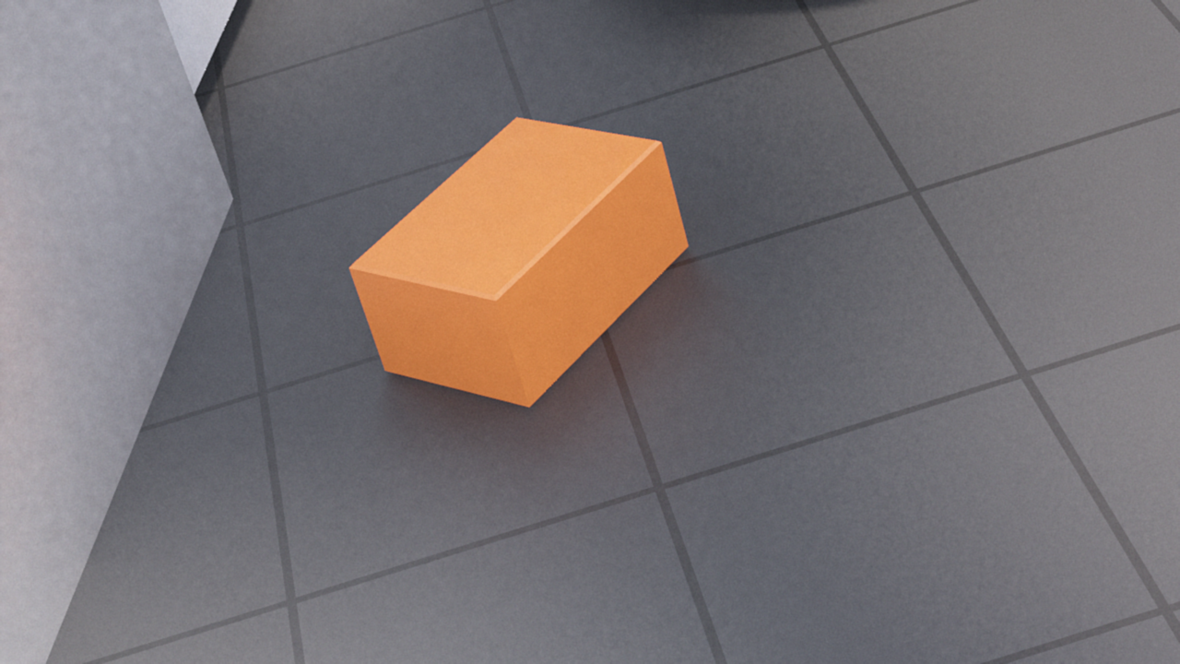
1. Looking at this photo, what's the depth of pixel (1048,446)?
36.9 cm.
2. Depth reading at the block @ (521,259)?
Roughly 40.2 cm.
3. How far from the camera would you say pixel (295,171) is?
That's 49.0 cm.
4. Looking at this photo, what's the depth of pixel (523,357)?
Somewhere near 40.3 cm.
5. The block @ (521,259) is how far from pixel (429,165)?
Approximately 8.2 cm.
